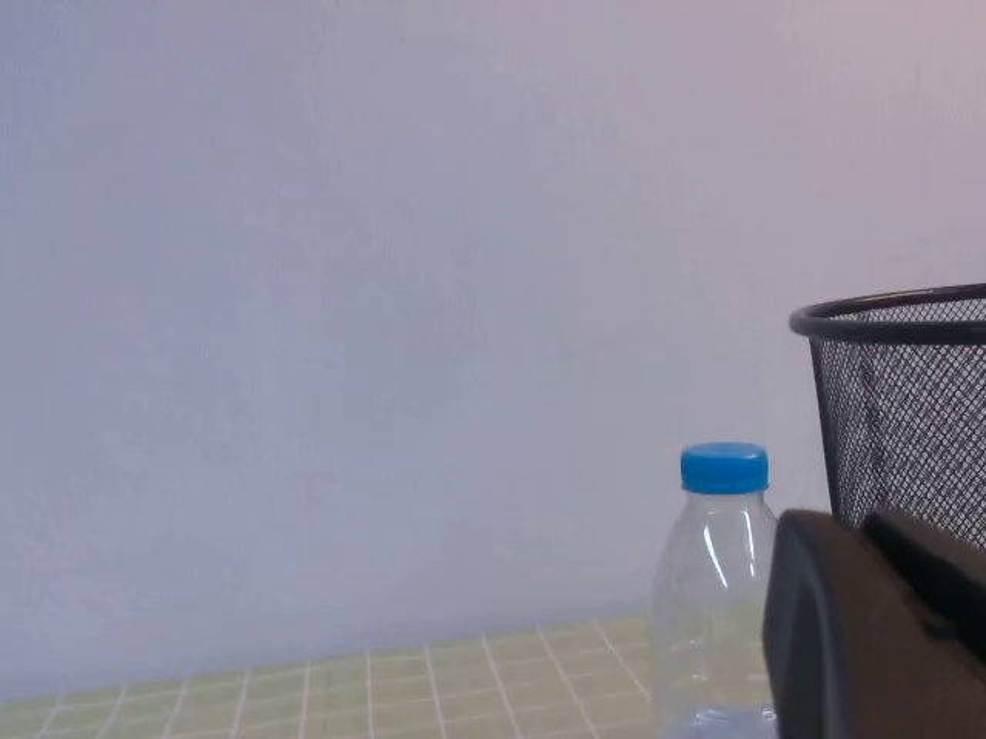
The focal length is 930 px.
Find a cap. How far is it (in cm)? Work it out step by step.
Position in the image: (724, 468)
Opposite edges: (681, 468), (768, 468)
Apparent size = 768 - 681 = 87 px
True size ≈ 3.1 cm
Depth = focal length × true size / apparent size = 930 × 3.1 / 87 = 33.1 cm
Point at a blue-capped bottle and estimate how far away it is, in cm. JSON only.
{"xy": [710, 685], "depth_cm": 34.2}
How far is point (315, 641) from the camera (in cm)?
78.4
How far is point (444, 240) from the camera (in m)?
0.755
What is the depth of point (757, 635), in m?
0.342
